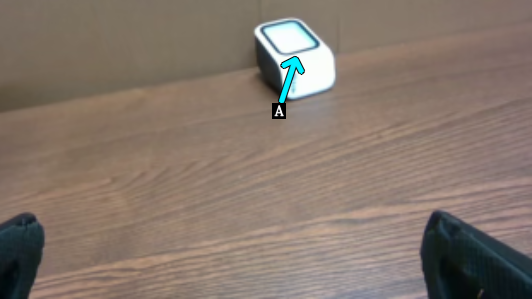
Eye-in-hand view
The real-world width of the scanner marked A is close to 114 millimetres.
